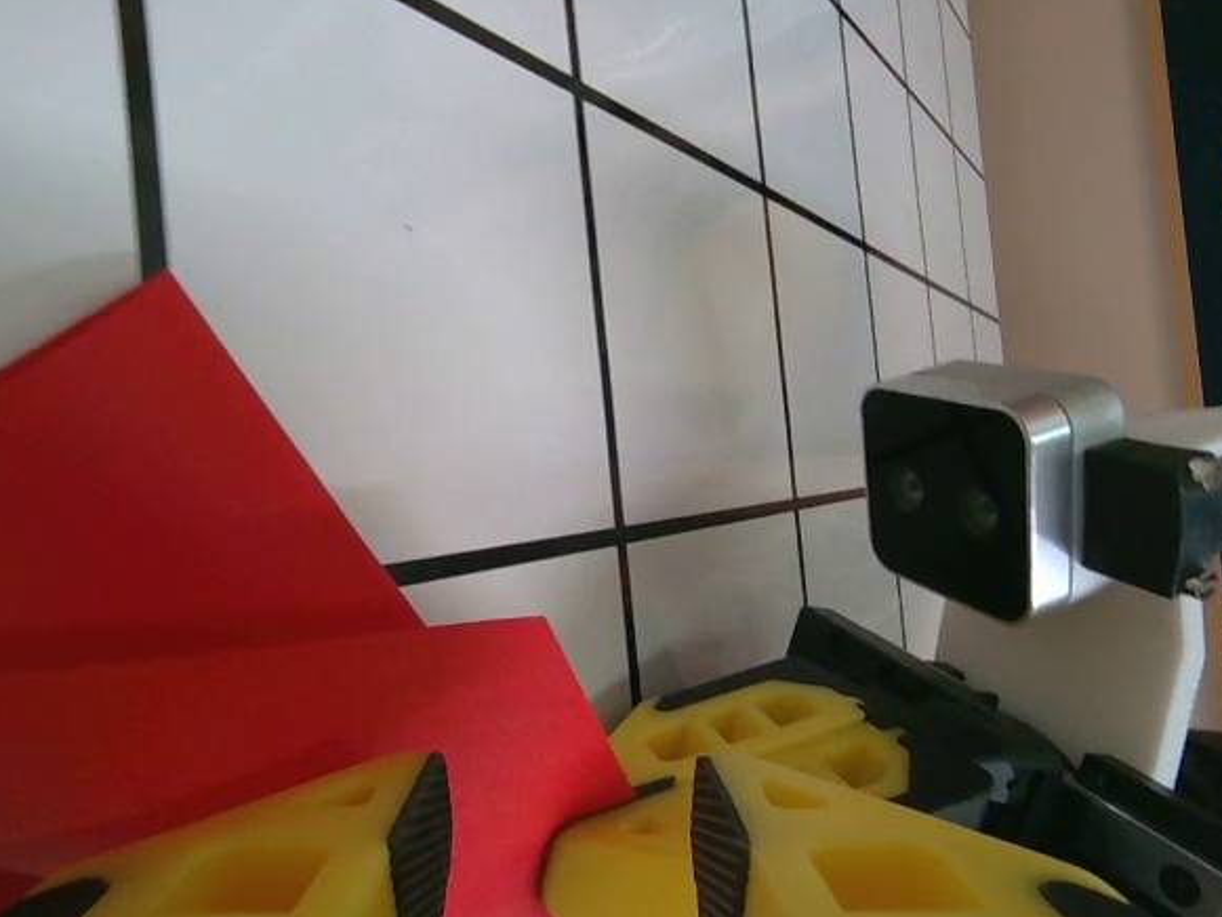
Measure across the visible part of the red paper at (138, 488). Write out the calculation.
Real span: about 4.2 cm
Opposite edges: (119, 302), (155, 651)
Span in pixels = sqrt((155 - 119)^2 + (651 - 302)^2) = 351 px
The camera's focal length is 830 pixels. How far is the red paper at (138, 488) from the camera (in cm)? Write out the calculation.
Depth = focal length * real span / span in pixels = 830 * 4.2 / 351 = 9.9 cm
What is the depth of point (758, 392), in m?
0.248
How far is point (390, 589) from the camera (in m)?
0.128
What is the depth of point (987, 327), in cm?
53.9
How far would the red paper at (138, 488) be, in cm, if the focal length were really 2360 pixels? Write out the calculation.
Depth = focal length * real span / span in pixels = 2360 * 4.2 / 351 = 28.2 cm
